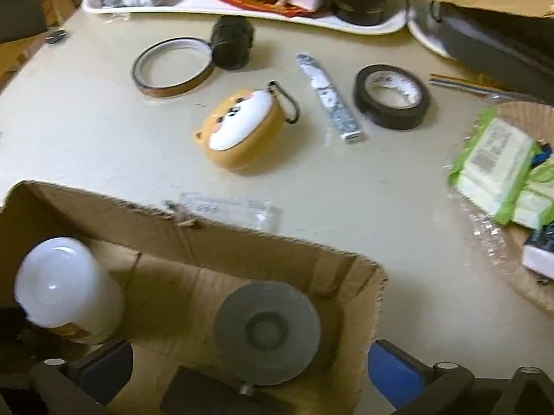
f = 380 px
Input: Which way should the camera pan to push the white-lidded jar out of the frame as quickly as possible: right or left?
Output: right
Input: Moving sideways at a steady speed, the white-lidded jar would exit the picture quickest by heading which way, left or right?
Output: left
